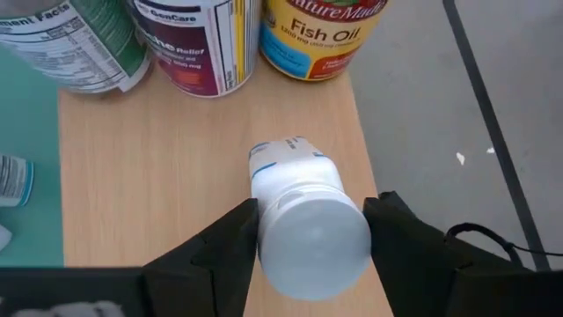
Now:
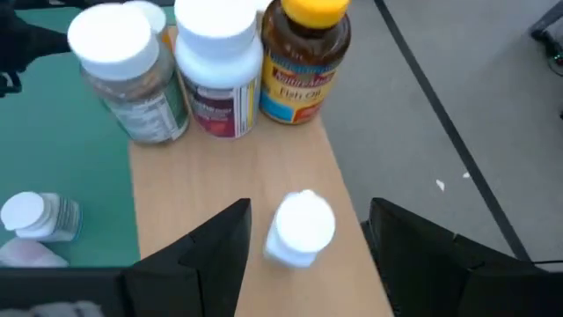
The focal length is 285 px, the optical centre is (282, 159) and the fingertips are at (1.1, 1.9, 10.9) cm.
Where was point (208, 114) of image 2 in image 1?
[167, 53]
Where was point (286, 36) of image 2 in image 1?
out of view
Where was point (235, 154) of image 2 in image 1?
[217, 120]
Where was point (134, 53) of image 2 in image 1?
out of view
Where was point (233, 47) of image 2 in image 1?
out of view
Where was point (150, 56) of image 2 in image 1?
out of view
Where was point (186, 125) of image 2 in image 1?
[143, 71]
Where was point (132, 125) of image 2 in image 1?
[34, 64]
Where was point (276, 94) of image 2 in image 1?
[285, 30]
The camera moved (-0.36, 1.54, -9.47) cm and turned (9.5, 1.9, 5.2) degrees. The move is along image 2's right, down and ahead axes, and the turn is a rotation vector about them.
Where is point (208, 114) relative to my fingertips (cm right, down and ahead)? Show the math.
Match in image 1: (167, 53)
Lens distortion: small
With the camera's turn undone = (167, 53) rotated by (-9.5, -1.9, -5.2) degrees = (154, 114)
Parallax in x = 154 − 208 = -54 px
Pixels from centre = 154 − 282 = -128 px
Depth = (focal length × move right − pixels from centre × move ahead) / parallax = (285 × (-0.36) − (-128) × (-9.47)) / (-54) = (-102.6 − 1212.16) / (-54) = -1314.76 / (-54) = 24.3 cm
Right of the camera = (x − centre x) × depth / focal length = (208 − 282) × 24.3 / 285 = -6.3 cm
Down from the camera = (y − centre y) × depth / focal length = (114 − 159) × 24.3 / 285 = -3.8 cm
Offset = (right, down, depth) − fingertips = (-6.3, -3.8, 24.3) − (1.1, 1.9, 10.9) = (-7.4, -5.7, 13.4) cm
Is that point where the fingertips would close? no
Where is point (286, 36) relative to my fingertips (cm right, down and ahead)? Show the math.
Match in image 1: out of view, so can't triangulate
Estimated depth ≈ 21.5 cm
Right of the camera = (x − centre x) × depth / focal length = (286 − 282) × 21.5 / 285 = 0.3 cm
Down from the camera = (y − centre y) × depth / focal length = (36 − 159) × 21.5 / 285 = -9.3 cm
Offset = (right, down, depth) − fingertips = (0.3, -9.3, 21.5) − (1.1, 1.9, 10.9) = (-0.8, -11.2, 10.6) cm
Is that point where the fingertips would close? no
